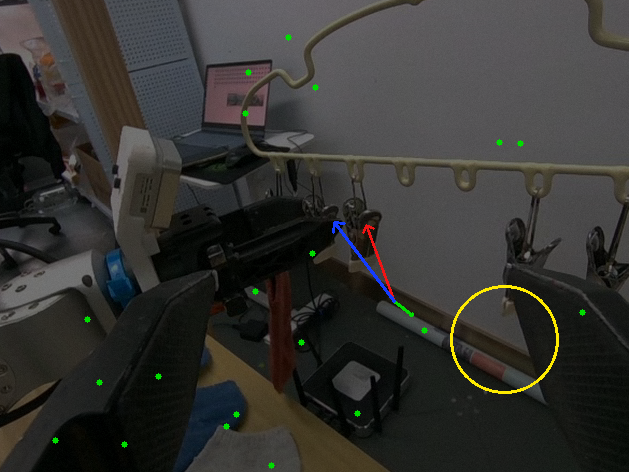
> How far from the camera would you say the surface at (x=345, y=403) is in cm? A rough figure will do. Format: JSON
{"answer_cm": 108}
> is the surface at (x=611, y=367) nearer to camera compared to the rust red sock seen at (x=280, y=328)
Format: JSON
{"answer": true}
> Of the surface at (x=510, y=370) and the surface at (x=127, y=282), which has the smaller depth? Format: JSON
{"answer": "surface at (x=127, y=282)"}
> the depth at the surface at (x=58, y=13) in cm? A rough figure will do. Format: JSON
{"answer_cm": 41}
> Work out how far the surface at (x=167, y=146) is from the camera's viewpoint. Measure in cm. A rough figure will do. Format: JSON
{"answer_cm": 21}
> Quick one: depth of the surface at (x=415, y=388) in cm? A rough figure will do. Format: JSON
{"answer_cm": 118}
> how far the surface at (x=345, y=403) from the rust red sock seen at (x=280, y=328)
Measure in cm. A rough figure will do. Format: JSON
{"answer_cm": 80}
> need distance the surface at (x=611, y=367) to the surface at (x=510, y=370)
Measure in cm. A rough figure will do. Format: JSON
{"answer_cm": 123}
